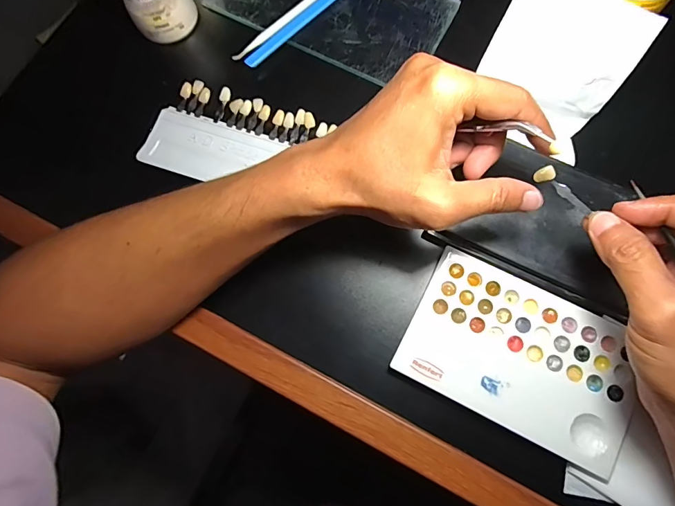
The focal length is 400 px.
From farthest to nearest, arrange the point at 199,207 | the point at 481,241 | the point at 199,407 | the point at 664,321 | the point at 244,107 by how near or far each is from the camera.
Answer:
1. the point at 199,407
2. the point at 244,107
3. the point at 481,241
4. the point at 199,207
5. the point at 664,321

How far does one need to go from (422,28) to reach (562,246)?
0.690 ft

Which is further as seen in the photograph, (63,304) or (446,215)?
(63,304)

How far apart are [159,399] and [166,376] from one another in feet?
0.18

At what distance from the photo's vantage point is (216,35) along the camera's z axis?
36.7 cm

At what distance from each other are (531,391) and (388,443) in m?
0.10

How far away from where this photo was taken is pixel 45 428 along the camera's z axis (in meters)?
0.23

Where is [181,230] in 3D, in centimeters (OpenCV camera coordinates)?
(-8.3, -1.3, 23.0)

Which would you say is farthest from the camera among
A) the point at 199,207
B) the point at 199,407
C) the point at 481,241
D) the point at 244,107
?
the point at 199,407

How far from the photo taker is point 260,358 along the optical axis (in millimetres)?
286

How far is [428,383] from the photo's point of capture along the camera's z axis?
0.851ft

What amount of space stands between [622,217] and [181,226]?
9.48 inches

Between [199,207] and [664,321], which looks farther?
[199,207]

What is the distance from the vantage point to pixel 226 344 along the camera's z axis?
291 mm

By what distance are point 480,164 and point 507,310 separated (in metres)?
0.10

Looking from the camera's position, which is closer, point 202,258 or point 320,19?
point 202,258

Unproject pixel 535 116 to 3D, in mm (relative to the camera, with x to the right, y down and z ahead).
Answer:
(107, -74, 200)

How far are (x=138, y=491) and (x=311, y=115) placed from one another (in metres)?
1.11

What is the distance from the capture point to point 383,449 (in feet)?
0.85

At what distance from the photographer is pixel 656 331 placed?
16.8 centimetres

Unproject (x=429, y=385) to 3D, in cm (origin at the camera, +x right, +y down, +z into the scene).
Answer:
(6.2, 8.7, 25.9)

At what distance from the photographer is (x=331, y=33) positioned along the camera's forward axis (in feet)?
1.07

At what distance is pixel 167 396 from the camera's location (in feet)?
3.58
